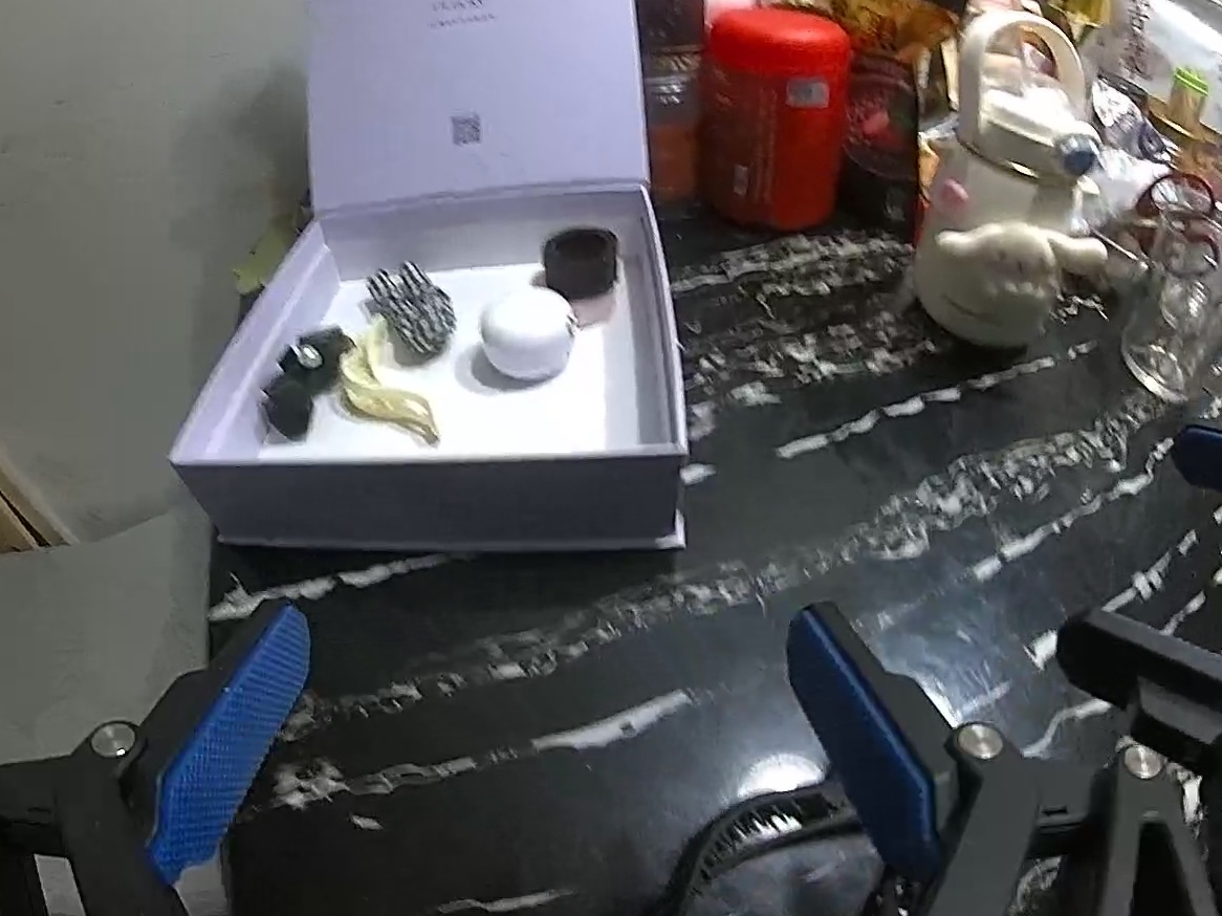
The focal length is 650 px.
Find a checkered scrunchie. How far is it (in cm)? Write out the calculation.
Pixel: (413, 303)
Edges: (387, 329), (441, 288)
Size in the image = sqrt((441 - 387)^2 + (329 - 288)^2) = 68 px
Physical size: about 4.0 cm
Depth = focal length * physical size / size in the image = 650 * 4.0 / 68 = 38.2 cm
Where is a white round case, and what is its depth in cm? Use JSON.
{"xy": [525, 334], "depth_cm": 32.2}
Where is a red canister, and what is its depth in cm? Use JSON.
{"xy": [769, 115], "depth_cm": 37.2}
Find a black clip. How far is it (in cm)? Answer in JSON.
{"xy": [301, 379], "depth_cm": 31.9}
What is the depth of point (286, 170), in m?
0.518
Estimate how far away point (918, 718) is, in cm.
7.2
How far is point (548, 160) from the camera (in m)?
0.381
